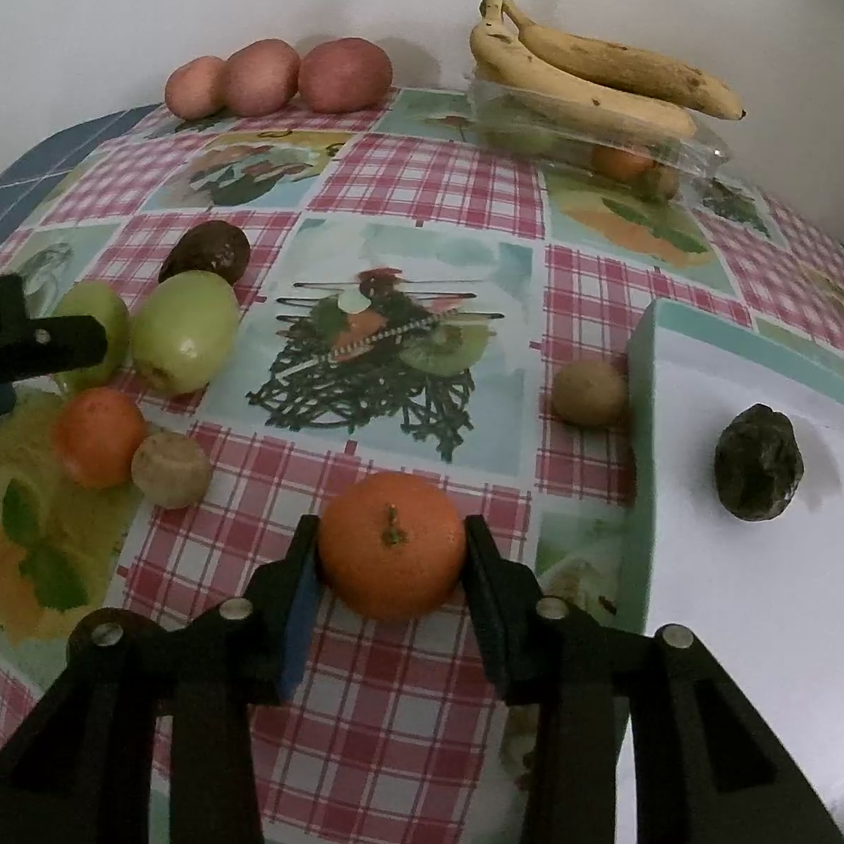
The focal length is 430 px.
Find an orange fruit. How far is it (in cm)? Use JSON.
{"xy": [391, 536], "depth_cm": 9.7}
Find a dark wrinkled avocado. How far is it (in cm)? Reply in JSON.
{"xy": [751, 433], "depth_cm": 11.0}
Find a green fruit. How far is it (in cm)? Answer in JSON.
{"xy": [184, 328], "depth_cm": 13.3}
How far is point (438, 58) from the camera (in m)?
0.309
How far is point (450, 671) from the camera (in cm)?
10.9
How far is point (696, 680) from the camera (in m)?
0.050
